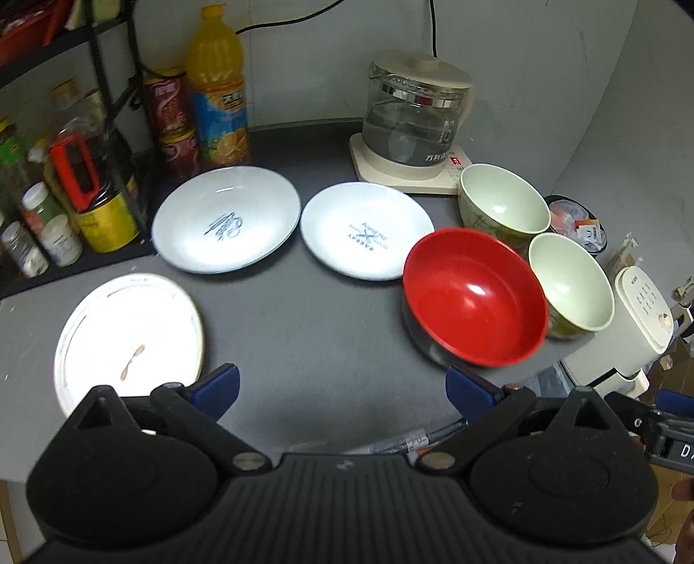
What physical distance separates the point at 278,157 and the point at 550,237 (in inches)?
17.67

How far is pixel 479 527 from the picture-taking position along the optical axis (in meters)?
0.038

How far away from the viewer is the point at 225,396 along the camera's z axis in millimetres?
120

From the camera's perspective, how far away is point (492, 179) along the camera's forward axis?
44.6cm

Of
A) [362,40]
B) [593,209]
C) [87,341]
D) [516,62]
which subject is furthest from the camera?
[593,209]

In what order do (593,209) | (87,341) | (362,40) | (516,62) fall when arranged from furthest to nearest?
(593,209)
(516,62)
(362,40)
(87,341)

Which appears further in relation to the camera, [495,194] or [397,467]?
[495,194]

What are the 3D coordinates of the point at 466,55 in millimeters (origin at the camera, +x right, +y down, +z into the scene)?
(238, -451, 461)

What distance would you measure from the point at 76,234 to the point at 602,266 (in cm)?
122.0

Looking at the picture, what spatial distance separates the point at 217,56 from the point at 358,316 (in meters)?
0.373

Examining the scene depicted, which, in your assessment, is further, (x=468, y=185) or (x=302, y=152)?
(x=302, y=152)

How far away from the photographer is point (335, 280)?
37.9 centimetres

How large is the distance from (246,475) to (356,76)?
1.898ft

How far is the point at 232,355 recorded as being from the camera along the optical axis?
31.5cm

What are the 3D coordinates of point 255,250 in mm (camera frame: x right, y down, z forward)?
(-109, -49, 387)

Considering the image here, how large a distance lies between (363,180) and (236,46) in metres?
0.276

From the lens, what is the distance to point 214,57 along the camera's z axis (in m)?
0.301

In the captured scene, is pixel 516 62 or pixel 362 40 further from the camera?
pixel 516 62

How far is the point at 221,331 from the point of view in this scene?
32.9cm

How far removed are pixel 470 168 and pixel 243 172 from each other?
0.340 meters

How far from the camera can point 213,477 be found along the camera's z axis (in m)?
0.050

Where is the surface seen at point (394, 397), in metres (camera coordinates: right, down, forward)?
(0.051, 0.109, 0.307)

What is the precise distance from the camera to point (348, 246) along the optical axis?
40.5cm
